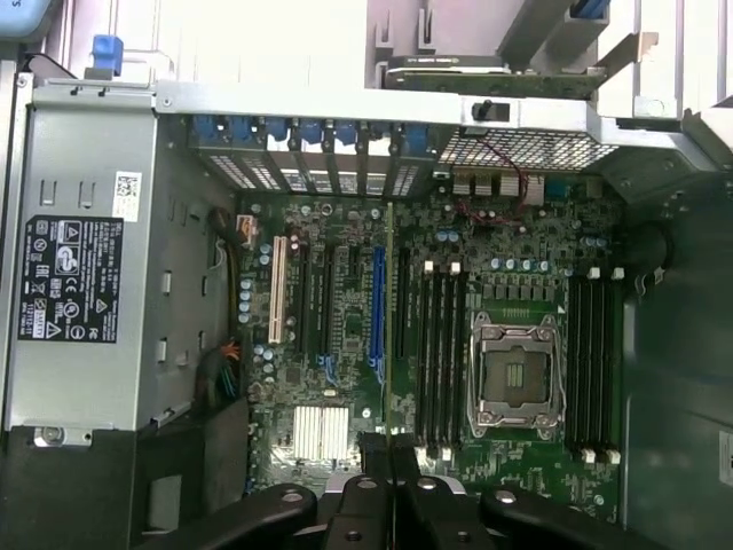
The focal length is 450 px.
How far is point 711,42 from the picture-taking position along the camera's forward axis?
1.361 feet

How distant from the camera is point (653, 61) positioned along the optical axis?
16.22 inches

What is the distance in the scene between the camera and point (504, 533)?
9.6cm

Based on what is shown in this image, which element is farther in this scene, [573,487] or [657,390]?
[573,487]

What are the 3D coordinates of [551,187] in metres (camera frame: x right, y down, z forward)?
(0.153, -0.076, 0.369)

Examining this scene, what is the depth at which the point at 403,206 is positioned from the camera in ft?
1.247

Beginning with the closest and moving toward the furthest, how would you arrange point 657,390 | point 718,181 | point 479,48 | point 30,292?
point 30,292
point 718,181
point 657,390
point 479,48

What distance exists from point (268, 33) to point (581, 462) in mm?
458

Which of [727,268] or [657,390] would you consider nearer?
[727,268]

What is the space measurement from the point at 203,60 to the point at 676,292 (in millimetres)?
431

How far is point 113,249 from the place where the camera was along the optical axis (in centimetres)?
23.0

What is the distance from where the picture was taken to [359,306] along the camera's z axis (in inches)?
14.77

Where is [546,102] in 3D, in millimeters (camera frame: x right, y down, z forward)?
(94, -92, 231)

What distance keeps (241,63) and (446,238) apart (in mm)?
243

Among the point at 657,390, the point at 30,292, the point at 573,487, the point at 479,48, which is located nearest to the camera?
the point at 30,292

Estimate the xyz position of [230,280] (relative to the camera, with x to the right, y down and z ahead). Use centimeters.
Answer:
(-11.0, 0.0, 36.8)

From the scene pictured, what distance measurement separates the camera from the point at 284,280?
14.49 inches

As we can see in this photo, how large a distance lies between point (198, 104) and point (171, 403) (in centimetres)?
17.0

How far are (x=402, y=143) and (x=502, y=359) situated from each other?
19.9 cm

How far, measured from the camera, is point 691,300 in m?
0.300

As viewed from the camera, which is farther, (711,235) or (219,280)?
(219,280)

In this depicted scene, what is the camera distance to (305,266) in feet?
1.218

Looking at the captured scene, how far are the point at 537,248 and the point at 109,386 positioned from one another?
325 millimetres
